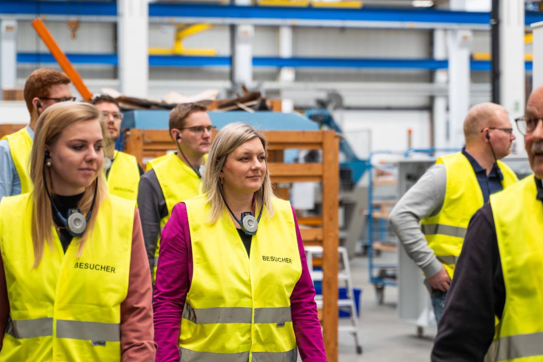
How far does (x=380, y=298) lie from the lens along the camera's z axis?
1049 cm

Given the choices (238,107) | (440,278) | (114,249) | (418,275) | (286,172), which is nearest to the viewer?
(114,249)

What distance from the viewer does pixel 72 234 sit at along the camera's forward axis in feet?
7.06

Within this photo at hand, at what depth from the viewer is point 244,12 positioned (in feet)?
48.2

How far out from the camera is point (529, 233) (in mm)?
1740

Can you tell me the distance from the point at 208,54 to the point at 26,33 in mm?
5076

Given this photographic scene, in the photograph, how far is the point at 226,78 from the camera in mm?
23982

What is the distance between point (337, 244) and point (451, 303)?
358cm

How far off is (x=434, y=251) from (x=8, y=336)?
2492 millimetres

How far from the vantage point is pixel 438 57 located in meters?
24.8

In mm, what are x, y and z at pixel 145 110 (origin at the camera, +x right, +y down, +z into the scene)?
(-918, -513, 5727)

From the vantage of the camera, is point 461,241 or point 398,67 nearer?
point 461,241

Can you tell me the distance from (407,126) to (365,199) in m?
11.9

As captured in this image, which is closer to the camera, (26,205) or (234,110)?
(26,205)

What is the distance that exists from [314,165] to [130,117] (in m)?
1.42

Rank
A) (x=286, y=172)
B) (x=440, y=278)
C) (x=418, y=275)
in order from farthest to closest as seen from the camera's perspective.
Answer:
(x=418, y=275), (x=286, y=172), (x=440, y=278)

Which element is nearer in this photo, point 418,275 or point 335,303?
point 335,303

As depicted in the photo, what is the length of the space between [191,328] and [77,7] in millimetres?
12642

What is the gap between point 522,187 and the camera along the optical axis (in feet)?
6.00

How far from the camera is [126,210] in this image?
2253mm

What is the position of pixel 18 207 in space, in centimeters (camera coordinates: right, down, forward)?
(-71, 7, 218)

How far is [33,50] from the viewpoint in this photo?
21773 millimetres

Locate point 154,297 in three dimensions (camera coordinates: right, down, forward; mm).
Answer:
(-393, 392, 2634)
